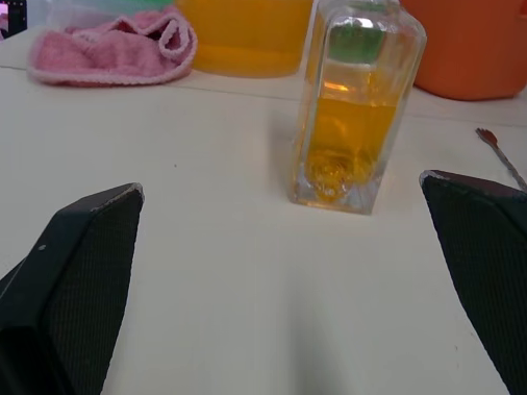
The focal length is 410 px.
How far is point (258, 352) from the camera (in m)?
0.162
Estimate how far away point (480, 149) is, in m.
0.359
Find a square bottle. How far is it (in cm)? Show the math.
Location: (355, 80)
Edges: (308, 60), (413, 77)
Size in the image = sqrt((413 - 308)^2 + (77 - 60)^2) = 106 px
Actual size: about 5.9 cm
Depth = focal length * actual size / size in the image = 410 * 5.9 / 106 = 22.8 cm
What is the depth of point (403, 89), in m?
0.229
